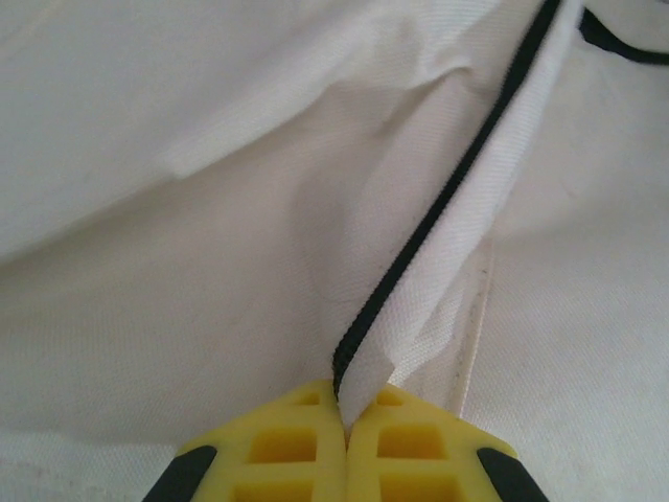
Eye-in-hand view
1. Has the spot at 249,250 got more than 200 millimetres of space between it and the camera? Answer yes or no.
No
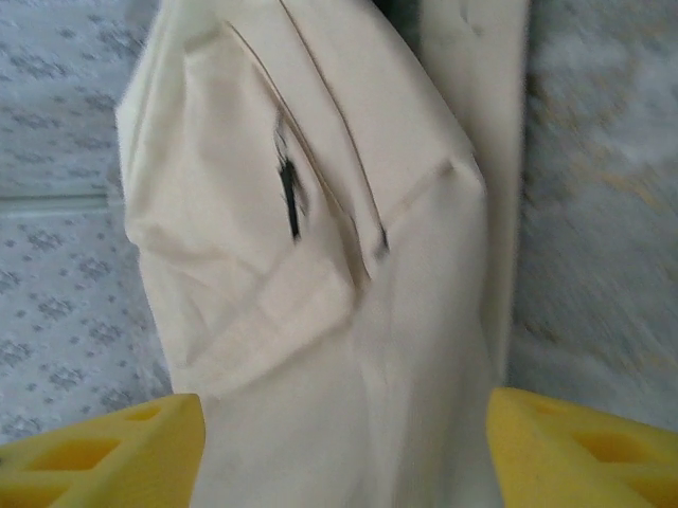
2. Has the spot at 264,106 got more than 100 millimetres of space between it and the camera? Answer yes or no.
Yes
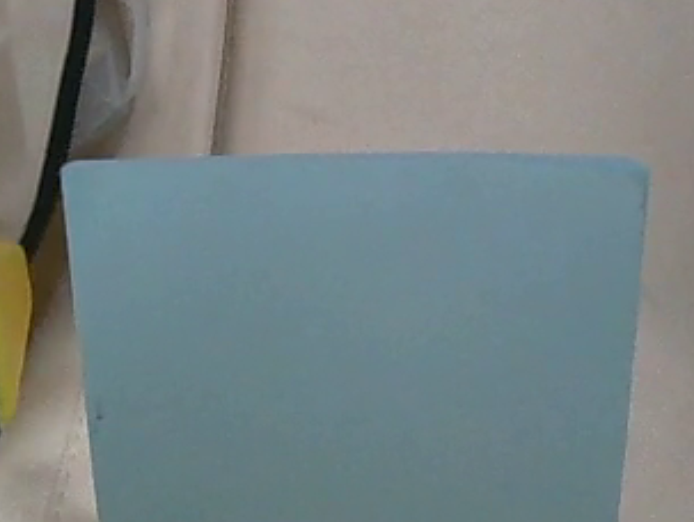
3. Has the spot at 133,65 got more than 380 millimetres of space between it and the camera? Answer yes or no.
No
